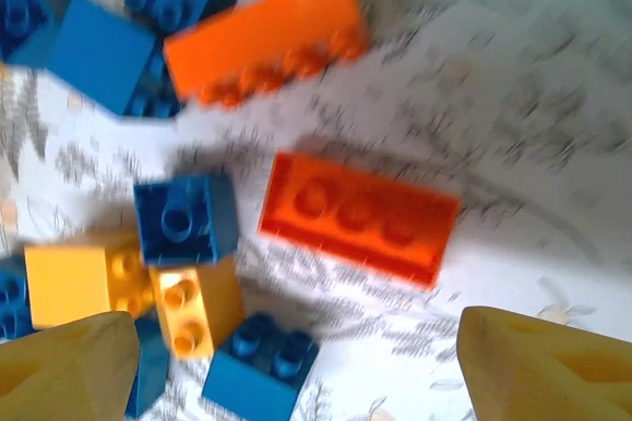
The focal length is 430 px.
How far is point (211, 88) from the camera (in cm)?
14.0
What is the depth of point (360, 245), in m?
0.149
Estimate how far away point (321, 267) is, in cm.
16.4
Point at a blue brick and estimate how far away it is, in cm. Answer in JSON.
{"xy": [261, 365], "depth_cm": 14.4}
